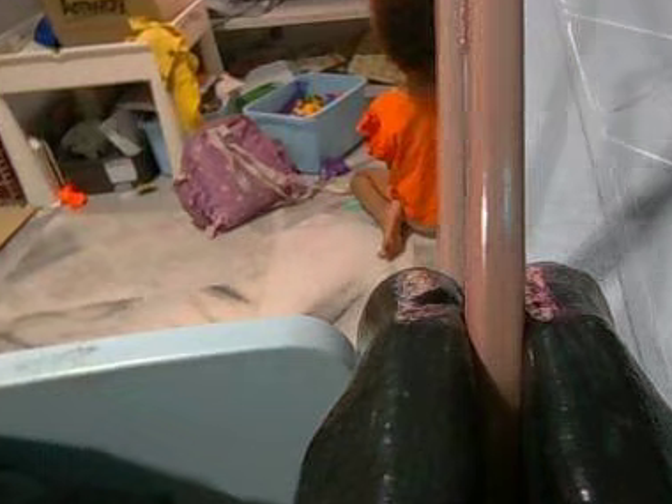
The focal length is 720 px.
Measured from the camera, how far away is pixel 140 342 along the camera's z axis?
13.86 inches

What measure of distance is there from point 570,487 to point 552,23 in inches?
13.27

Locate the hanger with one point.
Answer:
(494, 94)

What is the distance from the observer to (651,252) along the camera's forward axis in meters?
0.175

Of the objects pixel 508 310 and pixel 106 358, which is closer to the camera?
pixel 508 310

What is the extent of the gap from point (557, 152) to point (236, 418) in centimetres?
21.3

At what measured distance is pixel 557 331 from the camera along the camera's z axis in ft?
0.236

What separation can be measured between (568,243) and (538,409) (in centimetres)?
12.7

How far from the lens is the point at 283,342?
34.5 cm

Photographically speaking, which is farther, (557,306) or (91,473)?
(91,473)

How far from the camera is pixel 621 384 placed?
65 mm

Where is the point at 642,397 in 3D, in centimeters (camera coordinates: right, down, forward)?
(2.9, 1.4, 6.4)

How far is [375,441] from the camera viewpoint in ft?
0.204

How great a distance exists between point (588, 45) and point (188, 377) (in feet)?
0.792

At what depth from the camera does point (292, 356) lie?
0.347 metres

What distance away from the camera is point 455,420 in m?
0.064

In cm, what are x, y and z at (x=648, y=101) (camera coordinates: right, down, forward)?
(11.6, -5.6, 25.4)
